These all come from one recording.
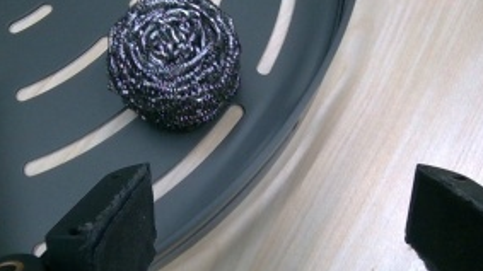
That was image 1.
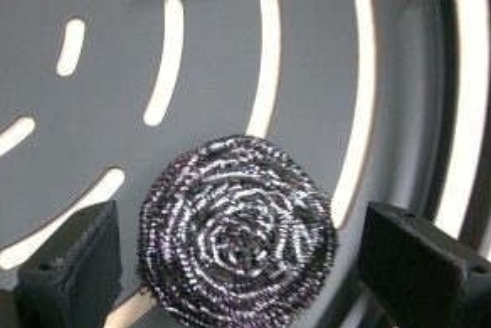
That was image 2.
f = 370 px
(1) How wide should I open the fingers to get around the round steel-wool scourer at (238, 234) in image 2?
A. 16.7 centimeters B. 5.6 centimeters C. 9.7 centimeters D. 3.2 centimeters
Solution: B. 5.6 centimeters
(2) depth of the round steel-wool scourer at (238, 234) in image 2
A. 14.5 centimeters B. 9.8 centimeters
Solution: B. 9.8 centimeters
